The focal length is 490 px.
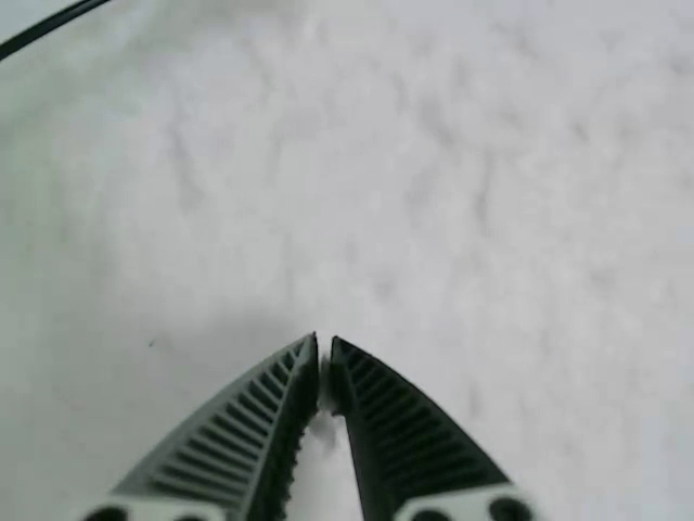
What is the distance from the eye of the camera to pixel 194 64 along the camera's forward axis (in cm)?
15.5

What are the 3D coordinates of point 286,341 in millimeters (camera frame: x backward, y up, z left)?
(-140, -23, 18)

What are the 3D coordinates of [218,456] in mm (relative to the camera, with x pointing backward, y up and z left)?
(-86, -34, 23)

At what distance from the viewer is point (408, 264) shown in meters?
0.14

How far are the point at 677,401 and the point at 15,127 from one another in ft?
0.69

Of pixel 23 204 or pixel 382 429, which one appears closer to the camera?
pixel 382 429

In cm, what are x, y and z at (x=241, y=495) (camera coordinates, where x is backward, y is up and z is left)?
(-7.9, -3.8, 1.7)

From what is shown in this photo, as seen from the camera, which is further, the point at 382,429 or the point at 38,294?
the point at 38,294

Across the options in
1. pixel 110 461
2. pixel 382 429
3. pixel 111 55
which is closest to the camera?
pixel 382 429

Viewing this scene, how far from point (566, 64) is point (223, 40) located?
4.26 inches

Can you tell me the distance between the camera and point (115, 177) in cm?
14.9

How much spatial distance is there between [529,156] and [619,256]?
39 millimetres

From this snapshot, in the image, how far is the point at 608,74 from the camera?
0.499 feet

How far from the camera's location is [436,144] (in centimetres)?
14.9

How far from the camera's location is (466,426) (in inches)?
5.32

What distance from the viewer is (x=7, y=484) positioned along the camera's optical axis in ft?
0.44

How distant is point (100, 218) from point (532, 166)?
0.13 meters

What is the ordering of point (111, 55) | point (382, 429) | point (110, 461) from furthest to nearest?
point (111, 55), point (110, 461), point (382, 429)

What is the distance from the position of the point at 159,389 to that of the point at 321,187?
74 millimetres

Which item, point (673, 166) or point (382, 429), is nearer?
point (382, 429)

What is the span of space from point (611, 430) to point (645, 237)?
0.06m

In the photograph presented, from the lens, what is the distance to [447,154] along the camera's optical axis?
0.488 feet

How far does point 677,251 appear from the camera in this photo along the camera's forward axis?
0.465 ft
